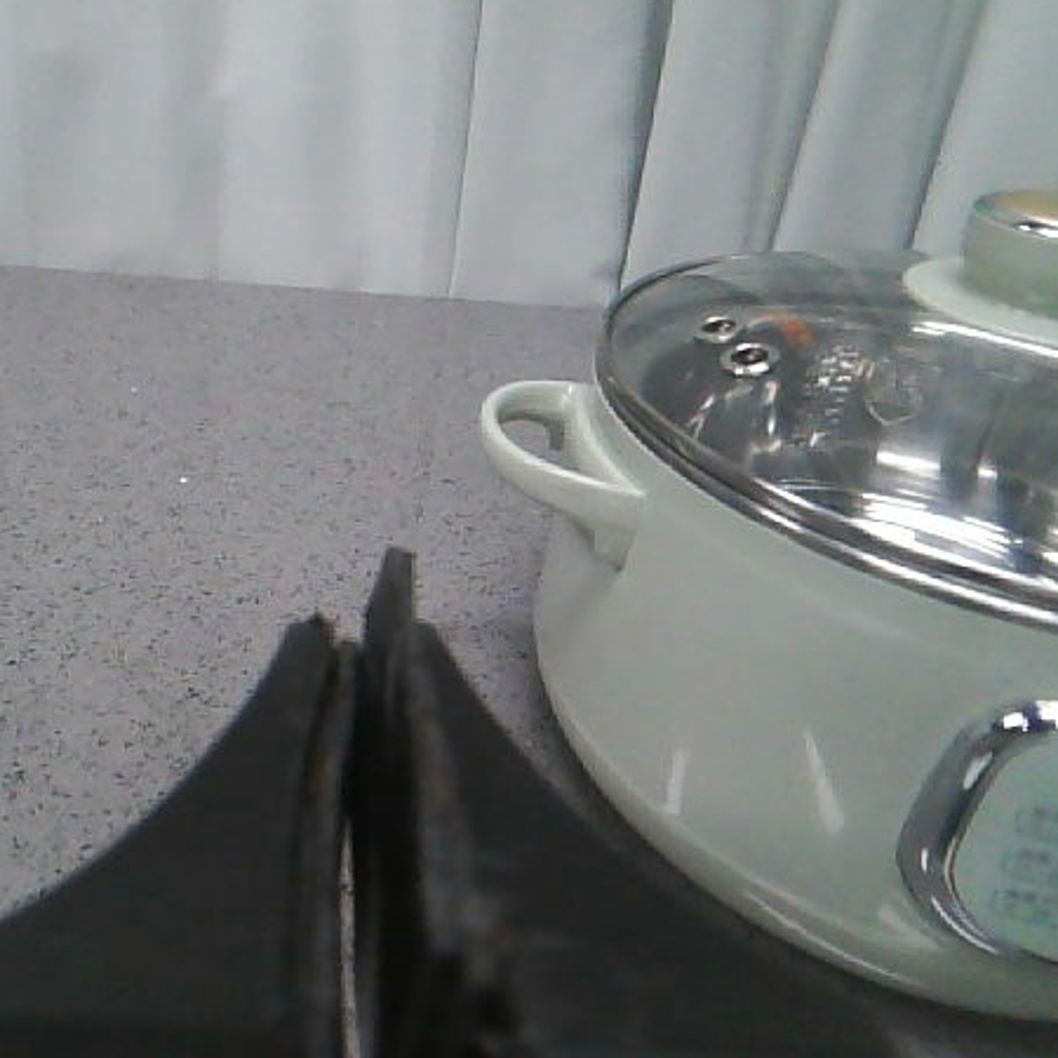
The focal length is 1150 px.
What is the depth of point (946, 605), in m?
0.259
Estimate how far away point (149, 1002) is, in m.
0.055
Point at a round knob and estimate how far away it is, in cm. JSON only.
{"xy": [1047, 240], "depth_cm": 31.1}
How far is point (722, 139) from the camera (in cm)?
74.4
